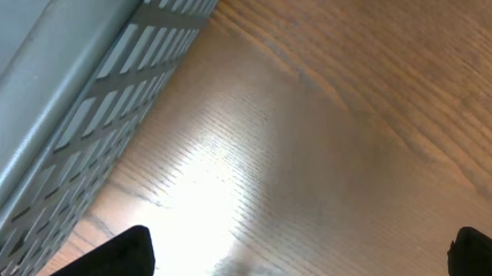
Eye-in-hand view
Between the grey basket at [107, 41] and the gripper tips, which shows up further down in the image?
the gripper tips
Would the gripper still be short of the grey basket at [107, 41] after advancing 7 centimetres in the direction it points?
no
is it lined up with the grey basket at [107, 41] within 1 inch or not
no
